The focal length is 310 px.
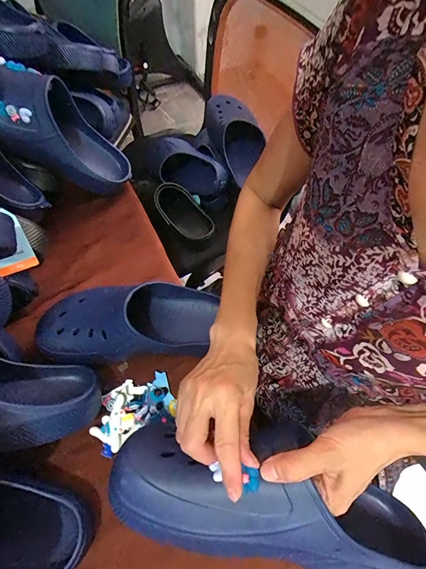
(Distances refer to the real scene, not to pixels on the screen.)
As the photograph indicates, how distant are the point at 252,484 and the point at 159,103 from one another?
2.076m

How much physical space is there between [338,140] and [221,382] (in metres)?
0.212

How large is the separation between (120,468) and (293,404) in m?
0.279

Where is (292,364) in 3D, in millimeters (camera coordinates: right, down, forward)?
(111, 113, 432)

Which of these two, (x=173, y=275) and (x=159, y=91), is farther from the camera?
(x=159, y=91)

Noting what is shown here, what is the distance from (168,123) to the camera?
1829mm

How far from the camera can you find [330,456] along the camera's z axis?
0.781ft

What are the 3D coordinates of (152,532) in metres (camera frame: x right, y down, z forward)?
(-0.051, 0.209, 0.256)

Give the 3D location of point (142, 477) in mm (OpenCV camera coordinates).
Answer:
(-60, 165, 260)

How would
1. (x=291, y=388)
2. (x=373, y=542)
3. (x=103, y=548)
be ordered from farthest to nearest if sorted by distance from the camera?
(x=291, y=388) > (x=103, y=548) > (x=373, y=542)

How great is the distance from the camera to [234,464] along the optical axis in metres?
0.243

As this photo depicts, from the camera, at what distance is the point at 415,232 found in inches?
7.97

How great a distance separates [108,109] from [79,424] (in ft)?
2.008

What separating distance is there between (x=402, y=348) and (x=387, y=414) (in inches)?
3.00

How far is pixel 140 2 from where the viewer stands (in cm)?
146.0

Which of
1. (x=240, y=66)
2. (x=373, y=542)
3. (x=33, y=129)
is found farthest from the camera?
(x=240, y=66)

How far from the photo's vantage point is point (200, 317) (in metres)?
0.446

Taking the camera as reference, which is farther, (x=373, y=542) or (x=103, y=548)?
(x=103, y=548)

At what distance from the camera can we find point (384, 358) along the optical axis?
0.847ft

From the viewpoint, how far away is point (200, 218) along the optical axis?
79.5cm

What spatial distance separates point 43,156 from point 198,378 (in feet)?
1.535

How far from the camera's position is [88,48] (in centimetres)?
60.3

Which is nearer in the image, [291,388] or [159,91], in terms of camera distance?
[291,388]
